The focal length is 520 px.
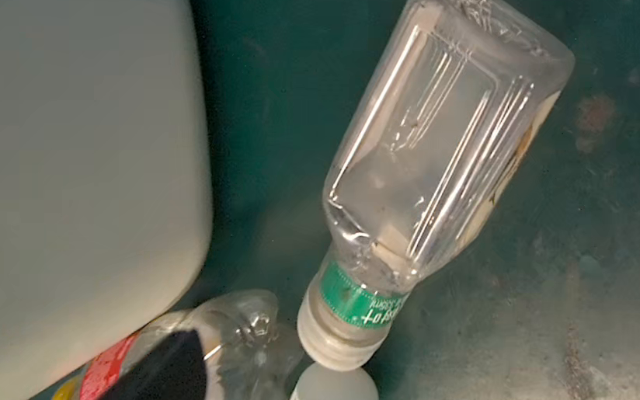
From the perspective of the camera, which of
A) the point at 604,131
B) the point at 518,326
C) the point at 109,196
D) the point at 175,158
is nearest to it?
the point at 604,131

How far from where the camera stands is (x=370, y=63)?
0.246m

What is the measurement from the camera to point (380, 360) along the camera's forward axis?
0.281 meters

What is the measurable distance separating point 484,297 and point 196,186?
15.2cm

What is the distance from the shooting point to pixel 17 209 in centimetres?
22.7

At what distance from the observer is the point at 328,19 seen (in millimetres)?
254

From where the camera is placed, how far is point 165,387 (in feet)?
0.355

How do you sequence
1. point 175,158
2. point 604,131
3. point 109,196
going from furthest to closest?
point 175,158, point 109,196, point 604,131

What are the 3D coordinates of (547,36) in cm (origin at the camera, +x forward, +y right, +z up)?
(18.4, 8.7, 5.7)

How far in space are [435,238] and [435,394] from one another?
0.351ft

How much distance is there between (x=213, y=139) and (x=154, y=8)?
0.076 metres

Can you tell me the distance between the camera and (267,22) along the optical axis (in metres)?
0.276

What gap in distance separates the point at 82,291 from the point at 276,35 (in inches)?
5.16

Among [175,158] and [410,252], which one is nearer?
[410,252]

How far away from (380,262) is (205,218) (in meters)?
0.127

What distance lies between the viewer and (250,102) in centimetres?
29.4

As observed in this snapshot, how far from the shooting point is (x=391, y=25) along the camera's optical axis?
0.233 metres

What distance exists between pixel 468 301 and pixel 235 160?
14.4 cm

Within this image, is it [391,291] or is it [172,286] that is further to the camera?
[172,286]

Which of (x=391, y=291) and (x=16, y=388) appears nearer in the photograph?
(x=391, y=291)

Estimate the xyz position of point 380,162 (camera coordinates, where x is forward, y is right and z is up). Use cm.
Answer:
(19.1, 2.2, 1.3)

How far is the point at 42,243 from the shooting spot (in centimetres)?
23.8

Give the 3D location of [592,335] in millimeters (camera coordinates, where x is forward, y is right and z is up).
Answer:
(215, 112, -53)
